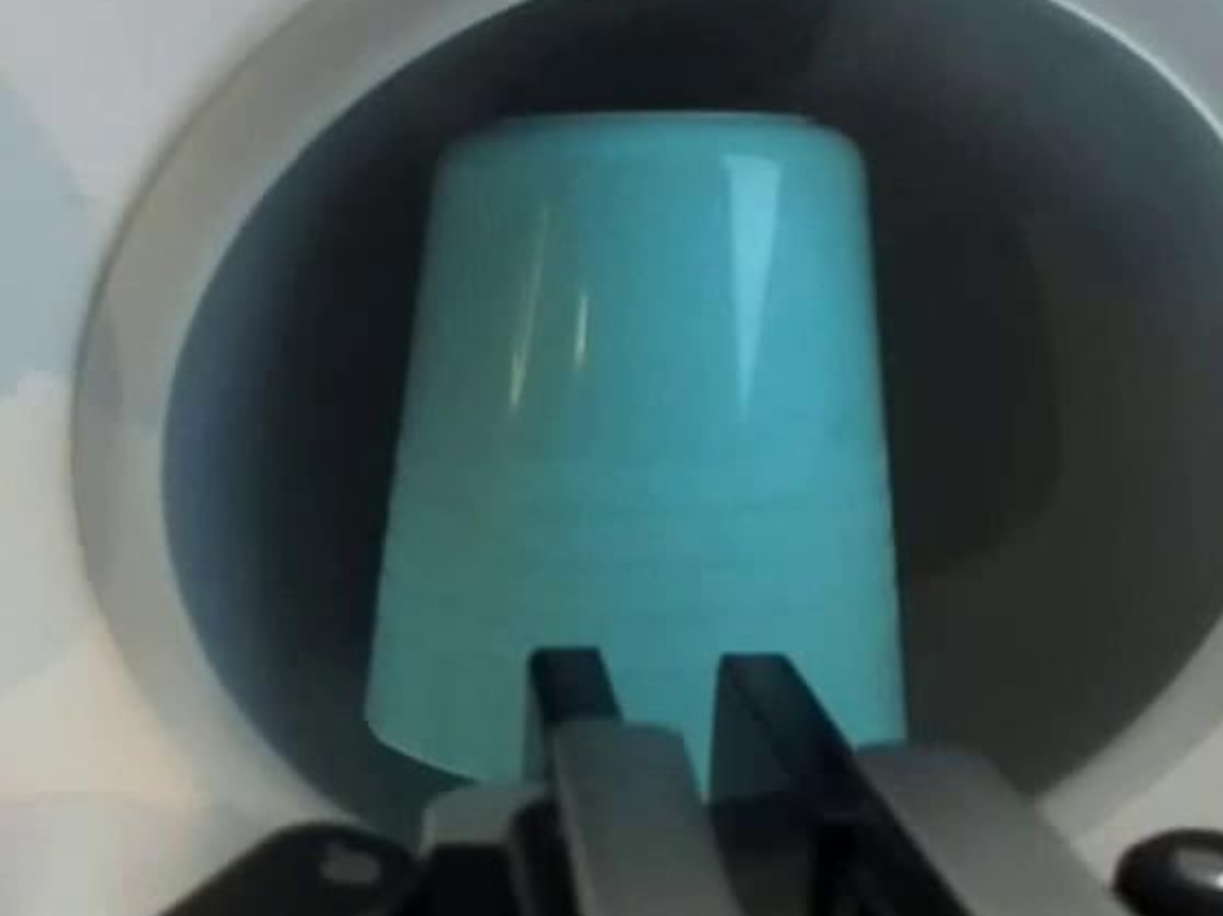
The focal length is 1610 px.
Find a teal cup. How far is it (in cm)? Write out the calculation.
Position in the image: (636, 498)
Edges: (397, 449), (884, 449)
Size in pixels = 884 - 397 = 487 px
Physical size ≈ 5.2 cm
Depth = focal length × physical size / size in pixels = 1610 × 5.2 / 487 = 17.2 cm
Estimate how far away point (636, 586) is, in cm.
16.2
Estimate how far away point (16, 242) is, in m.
0.18
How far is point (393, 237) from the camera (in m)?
0.19
